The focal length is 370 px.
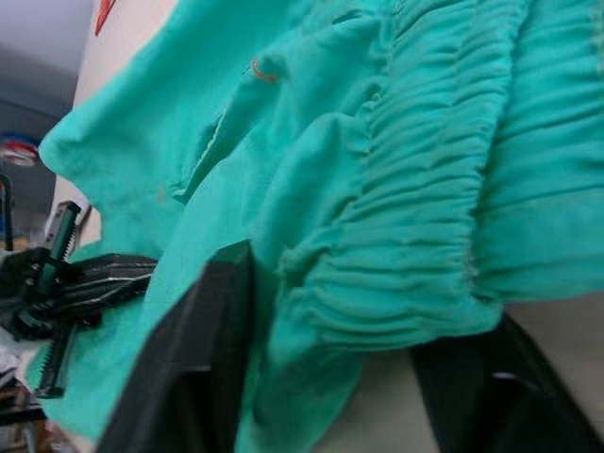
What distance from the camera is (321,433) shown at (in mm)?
90

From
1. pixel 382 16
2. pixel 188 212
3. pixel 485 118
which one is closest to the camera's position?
pixel 485 118

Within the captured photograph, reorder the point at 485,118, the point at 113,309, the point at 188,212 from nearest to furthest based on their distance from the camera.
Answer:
the point at 485,118 → the point at 188,212 → the point at 113,309

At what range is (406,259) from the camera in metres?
0.059

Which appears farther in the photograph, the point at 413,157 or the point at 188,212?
the point at 188,212

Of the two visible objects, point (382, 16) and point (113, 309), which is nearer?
point (382, 16)

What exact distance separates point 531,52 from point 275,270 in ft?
0.208

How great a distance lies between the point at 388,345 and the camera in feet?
0.203

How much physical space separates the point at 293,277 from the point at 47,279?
0.634ft

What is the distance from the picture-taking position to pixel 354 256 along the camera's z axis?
65mm

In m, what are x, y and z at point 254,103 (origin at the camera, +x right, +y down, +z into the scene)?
(-0.016, -0.040, 0.122)

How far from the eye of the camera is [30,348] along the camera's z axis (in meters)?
0.209

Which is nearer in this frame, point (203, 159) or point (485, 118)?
point (485, 118)

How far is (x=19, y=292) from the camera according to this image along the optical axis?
19.4 centimetres

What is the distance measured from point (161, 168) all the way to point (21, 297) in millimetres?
102

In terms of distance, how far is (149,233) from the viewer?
0.200m

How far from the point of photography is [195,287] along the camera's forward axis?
0.241 ft

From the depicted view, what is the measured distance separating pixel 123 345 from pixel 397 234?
0.603 ft

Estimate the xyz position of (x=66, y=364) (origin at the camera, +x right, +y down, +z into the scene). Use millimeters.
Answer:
(-136, 82, 210)

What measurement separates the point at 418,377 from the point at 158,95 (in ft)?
0.575

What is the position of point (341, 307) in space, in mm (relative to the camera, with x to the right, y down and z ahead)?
(7, 14, 63)

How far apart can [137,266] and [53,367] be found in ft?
0.253

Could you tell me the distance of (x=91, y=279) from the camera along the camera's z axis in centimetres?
20.7
